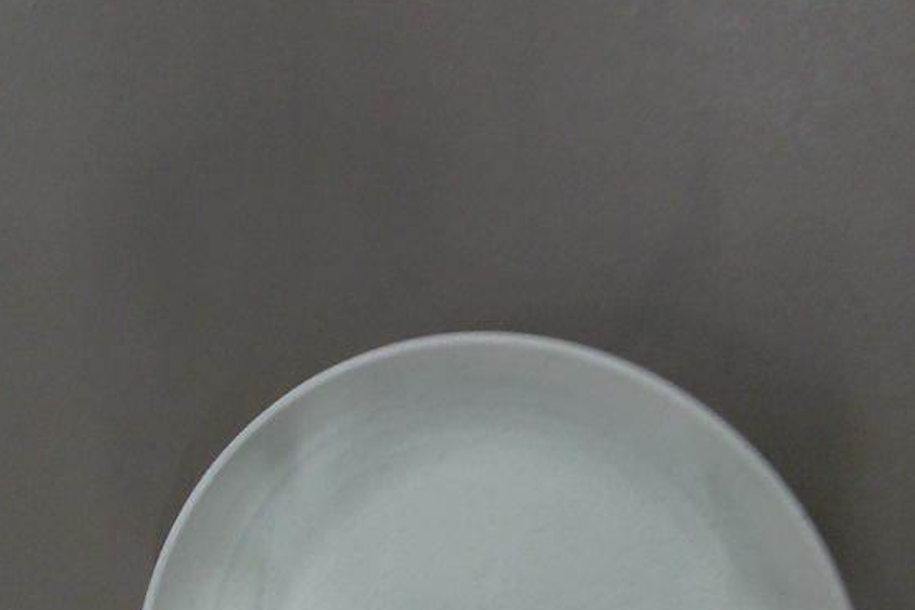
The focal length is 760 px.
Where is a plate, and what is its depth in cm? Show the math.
Location: (492, 541)
Opposite edges: (160, 556), (828, 556)
Apparent span = 828 - 160 = 668 px
Actual span ~ 18.2 cm
Depth = focal length * actual span / apparent span = 760 * 18.2 / 668 = 20.7 cm
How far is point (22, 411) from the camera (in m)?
0.271
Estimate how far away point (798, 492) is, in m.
0.219
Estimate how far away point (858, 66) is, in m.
0.230
